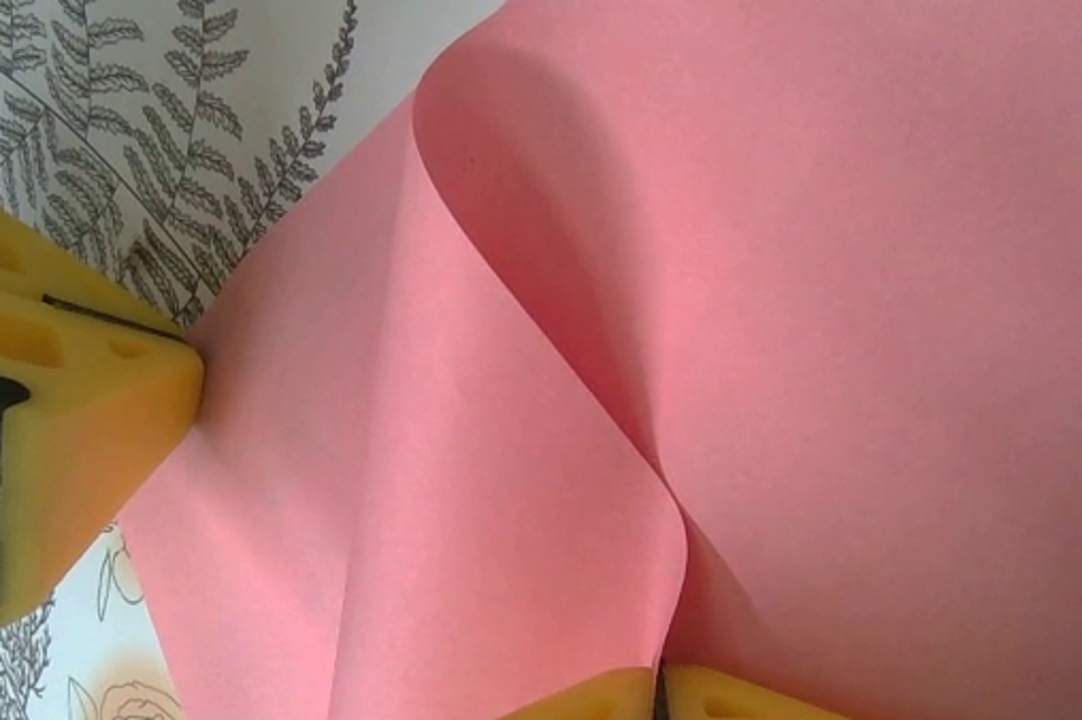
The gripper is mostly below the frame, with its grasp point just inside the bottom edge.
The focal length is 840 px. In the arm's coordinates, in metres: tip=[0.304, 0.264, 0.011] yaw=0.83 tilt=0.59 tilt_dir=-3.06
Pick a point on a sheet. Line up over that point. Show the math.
Sheet: at (923, 303)
Where the gripper would land: (664, 700)
Error right in the image ~ 0.028 m
Error up in the image ~ 0.043 m
Image right, in the arm's axes = (cos(yaw), sin(yaw)) = (cos(0.83), sin(0.83)) = (0.675, 0.738)
Image up, in the arm's axes = (-sin(yaw), cos(yaw)) = (-0.738, 0.675)
Move = error right * image right + error up * image up = 0.028 * (0.675, 0.738) + 0.043 * (-0.738, 0.675) = (-0.013, 0.050) m
New position = tip + move = (0.304, 0.264) + (-0.013, 0.050) = (0.291, 0.314) m
Length of the move = sqrt((-0.013)**2 + 0.050**2) = 0.052 m
Lined up before the move (within 0.02 m)? 0.052 >= 0.02, so no
